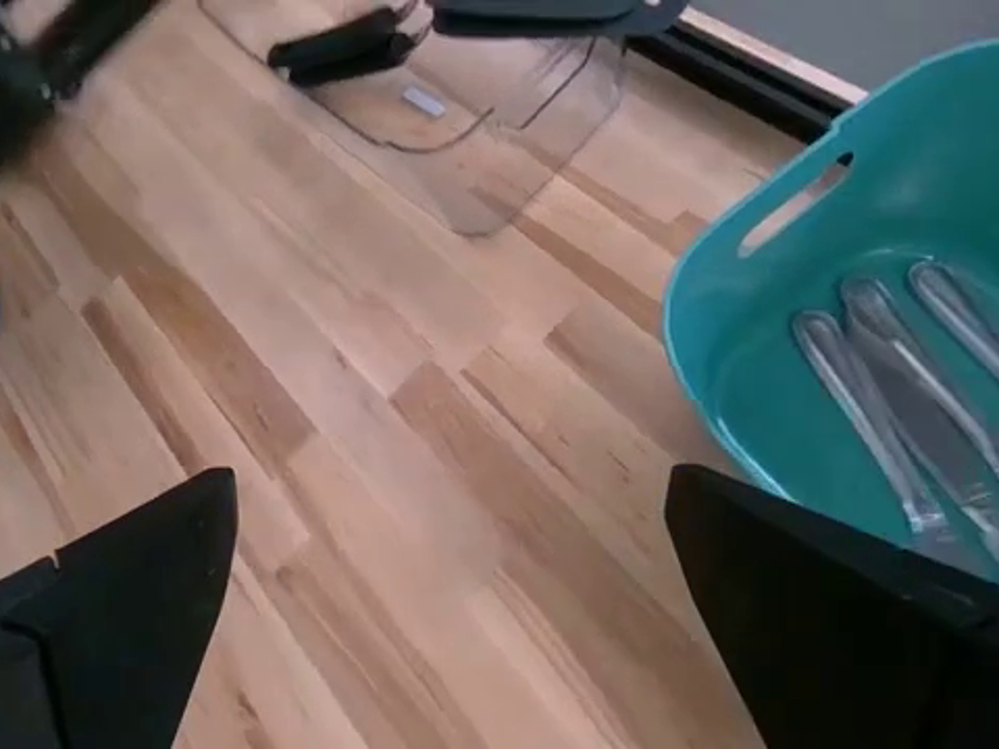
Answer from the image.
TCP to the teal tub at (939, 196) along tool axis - 8.9 inches
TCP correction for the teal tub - right by 9.5 inches / up by 0.9 inches
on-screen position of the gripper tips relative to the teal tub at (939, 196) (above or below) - below
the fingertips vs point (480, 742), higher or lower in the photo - higher
